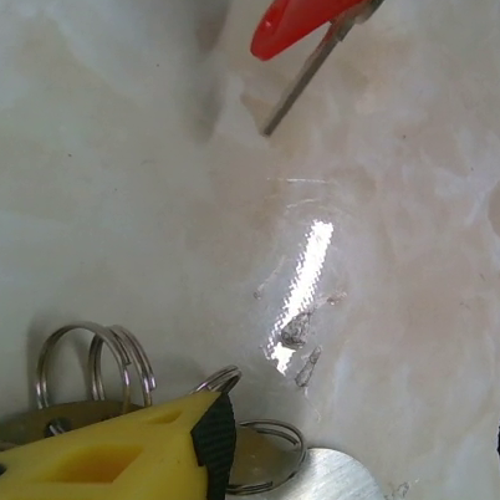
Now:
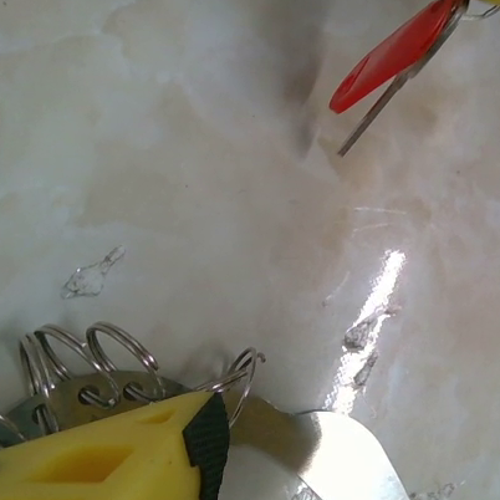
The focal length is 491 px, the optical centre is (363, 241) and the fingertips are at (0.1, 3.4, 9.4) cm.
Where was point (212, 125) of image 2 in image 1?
[100, 75]
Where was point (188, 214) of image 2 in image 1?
[74, 192]
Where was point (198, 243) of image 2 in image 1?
[90, 228]
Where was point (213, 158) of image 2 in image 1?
[104, 119]
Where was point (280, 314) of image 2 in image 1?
[202, 310]
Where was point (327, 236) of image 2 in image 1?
[257, 214]
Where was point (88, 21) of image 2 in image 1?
out of view
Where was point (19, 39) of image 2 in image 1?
out of view
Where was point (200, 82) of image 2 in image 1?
[82, 19]
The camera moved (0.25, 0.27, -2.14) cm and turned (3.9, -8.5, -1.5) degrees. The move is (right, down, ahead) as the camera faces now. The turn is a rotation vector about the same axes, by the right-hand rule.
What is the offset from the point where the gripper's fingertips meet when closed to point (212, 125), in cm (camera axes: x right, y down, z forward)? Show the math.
Same point in image 1: (100, 75)
Lens distortion: small
Corrected for the turn = (100, 75) rotated by (-3.9, 8.5, 1.5) degrees = (195, 115)
Disparity in x = 195 - 212 = -17 px
Pixels from centre = 195 - 363 = -168 px
Depth = (focal length * move right - pixels from centre * move ahead) / disparity = (491 * 0.25 - (-168) * (-2.14)) / (-17) = (122.75 - 359.52) / (-17) = -236.77 / (-17) = 13.9 cm
Right of the camera = (x - centre x) * depth / focal length = (212 - 363) * 13.9 / 491 = -4.3 cm
Down from the camera = (y - centre y) * depth / focal length = (125 - 241) * 13.9 / 491 = -3.3 cm
Offset = (right, down, depth) - fingertips = (-4.3, -3.3, 13.9) - (0.1, 3.4, 9.4) = (-4.4, -6.7, 4.5) cm
Between the fingers? no
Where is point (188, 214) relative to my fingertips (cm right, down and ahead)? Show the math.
Same point in image 1: (74, 192)
Lens distortion: small, but there's too little parallax to triangulate reliably
Estimated depth ~ 12.9 cm
Right of the camera = (x - centre x) * depth / focal length = (188 - 363) * 12.9 / 491 = -4.6 cm
Down from the camera = (y - centre y) * depth / focal length = (214 - 241) * 12.9 / 491 = -0.7 cm
Offset = (right, down, depth) - fingertips = (-4.6, -0.7, 12.9) - (0.1, 3.4, 9.4) = (-4.7, -4.1, 3.5) cm
Between the fingers? no
